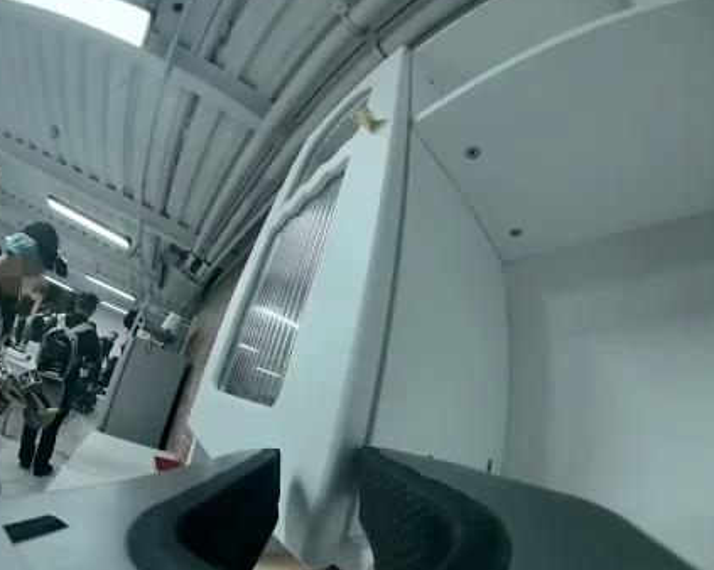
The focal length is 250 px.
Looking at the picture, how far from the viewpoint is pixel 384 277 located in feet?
0.459

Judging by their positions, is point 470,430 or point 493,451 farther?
point 493,451

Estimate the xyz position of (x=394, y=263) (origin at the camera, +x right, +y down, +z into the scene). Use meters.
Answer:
(0.022, -0.013, 0.153)

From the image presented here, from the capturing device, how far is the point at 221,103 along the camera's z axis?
1.212 metres

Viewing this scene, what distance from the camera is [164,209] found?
237.3cm

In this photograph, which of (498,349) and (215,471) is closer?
(215,471)

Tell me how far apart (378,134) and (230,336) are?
0.925 feet

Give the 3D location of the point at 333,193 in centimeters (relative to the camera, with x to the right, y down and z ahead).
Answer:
(-2.5, -10.3, 28.1)

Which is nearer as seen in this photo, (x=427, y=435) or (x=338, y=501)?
(x=338, y=501)

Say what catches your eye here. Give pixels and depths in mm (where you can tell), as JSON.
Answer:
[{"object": "cabinet door", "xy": [329, 301], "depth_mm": 149}, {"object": "open shelf", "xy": [630, 317]}]

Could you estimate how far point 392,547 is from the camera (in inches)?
2.28

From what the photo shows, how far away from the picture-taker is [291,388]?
127 millimetres

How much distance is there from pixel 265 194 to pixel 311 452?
173.5 centimetres

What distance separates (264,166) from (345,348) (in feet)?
5.552

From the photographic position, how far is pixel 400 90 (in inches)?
10.66

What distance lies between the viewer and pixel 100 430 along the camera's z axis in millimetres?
1172

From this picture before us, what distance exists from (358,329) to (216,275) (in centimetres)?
348.9

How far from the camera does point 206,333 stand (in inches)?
79.65
